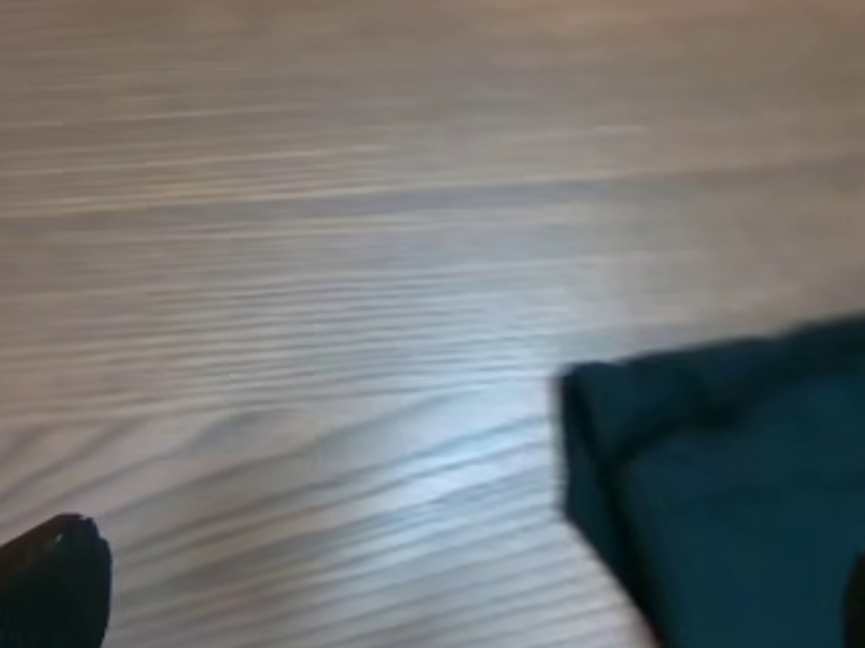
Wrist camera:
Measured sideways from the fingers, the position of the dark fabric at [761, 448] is 11 cm right.
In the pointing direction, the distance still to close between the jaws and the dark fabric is 21 cm.
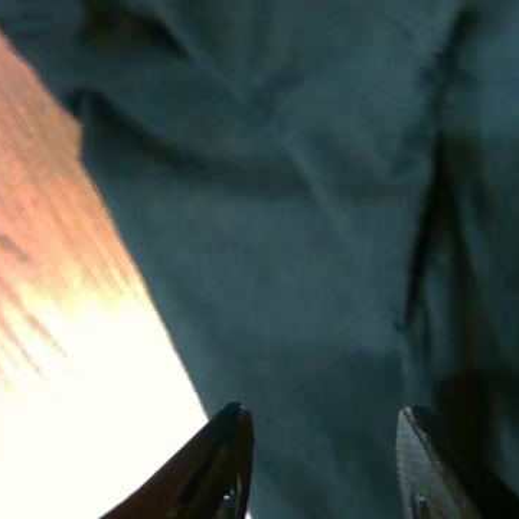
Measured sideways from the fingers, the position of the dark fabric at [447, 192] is 3 cm right.
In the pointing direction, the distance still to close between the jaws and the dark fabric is 4 cm.
